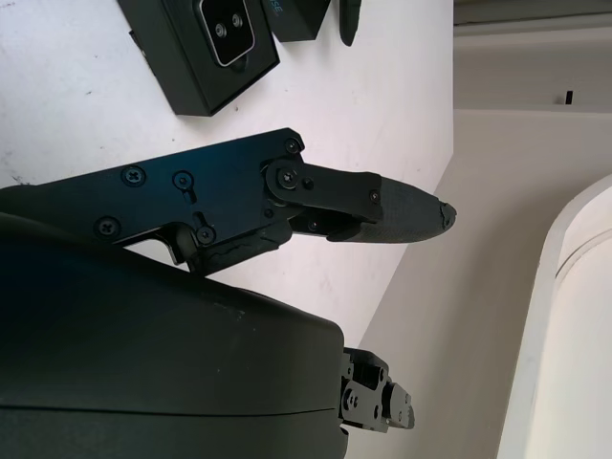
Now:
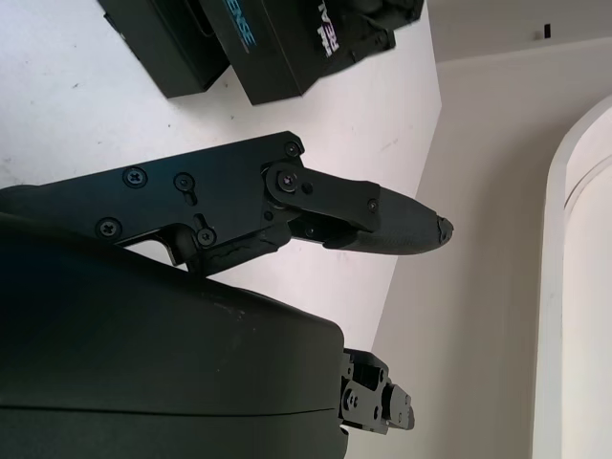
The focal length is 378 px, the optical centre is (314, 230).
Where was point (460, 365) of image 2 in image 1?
[428, 413]
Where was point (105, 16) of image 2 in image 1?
[130, 33]
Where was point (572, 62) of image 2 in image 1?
[588, 132]
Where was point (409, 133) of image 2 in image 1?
[415, 175]
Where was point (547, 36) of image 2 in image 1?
[568, 103]
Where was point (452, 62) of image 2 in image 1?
[469, 111]
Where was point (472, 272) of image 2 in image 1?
[456, 320]
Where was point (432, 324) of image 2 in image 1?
[408, 366]
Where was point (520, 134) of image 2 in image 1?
[527, 193]
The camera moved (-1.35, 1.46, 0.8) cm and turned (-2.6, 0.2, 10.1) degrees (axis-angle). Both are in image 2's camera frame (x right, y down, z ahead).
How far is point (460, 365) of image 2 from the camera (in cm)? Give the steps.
Match in image 1: (428, 413)
Lens distortion: small
Without the rotation = (428, 413) rotated by (2.6, -0.2, -10.1) degrees = (453, 370)
Parallax in x = 453 - 460 = -7 px, too small to triangulate
Depth by eye: about 81.6 cm
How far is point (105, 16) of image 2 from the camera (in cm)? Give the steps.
Match in image 1: (130, 33)
Lens distortion: small
Without the rotation = (130, 33) rotated by (2.6, -0.2, -10.1) degrees = (90, 47)
Parallax in y = 47 - 16 = 31 px
Pixels from centre = 47 - 230 = -183 px
Depth = (focal length * move down - pixels from centre * move ahead) / parallax = (378 * 1.46 - (-183) * 0.8) / 31 = (551.88 - (-146.4)) / 31 = 698.28 / 31 = 22.5 cm
